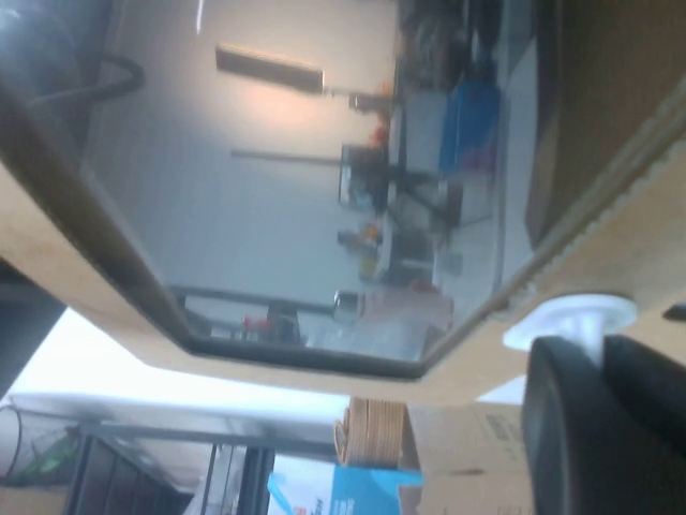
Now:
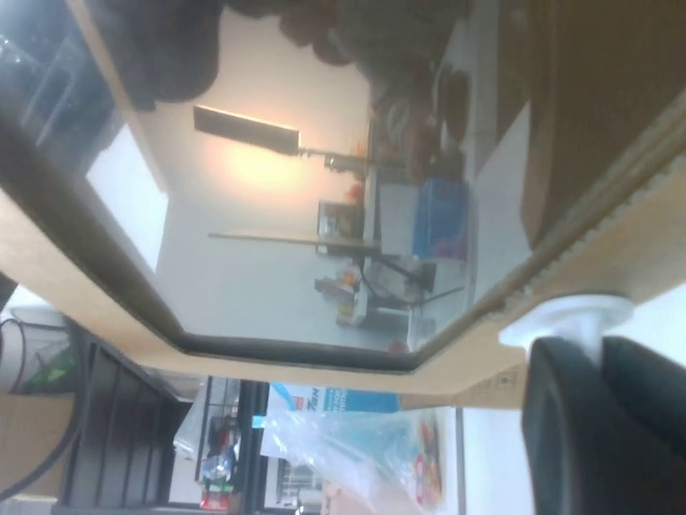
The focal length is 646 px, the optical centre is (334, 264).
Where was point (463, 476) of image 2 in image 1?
out of view
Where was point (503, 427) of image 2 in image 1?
out of view
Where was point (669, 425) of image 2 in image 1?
on the gripper
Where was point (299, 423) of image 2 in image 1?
out of view
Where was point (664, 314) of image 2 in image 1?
out of view
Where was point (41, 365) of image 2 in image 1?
[35, 455]
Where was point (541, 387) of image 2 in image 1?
on the gripper
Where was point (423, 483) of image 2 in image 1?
out of view
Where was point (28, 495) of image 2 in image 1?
out of view
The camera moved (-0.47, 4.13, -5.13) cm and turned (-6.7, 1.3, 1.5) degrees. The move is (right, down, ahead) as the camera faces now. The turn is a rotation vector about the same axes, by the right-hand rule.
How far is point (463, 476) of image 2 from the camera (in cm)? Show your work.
Match in image 1: out of view, so can't triangulate
Depth by eye ≈ 85.8 cm
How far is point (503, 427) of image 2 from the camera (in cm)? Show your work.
Match in image 1: out of view, so can't triangulate
Depth by eye ≈ 70.3 cm
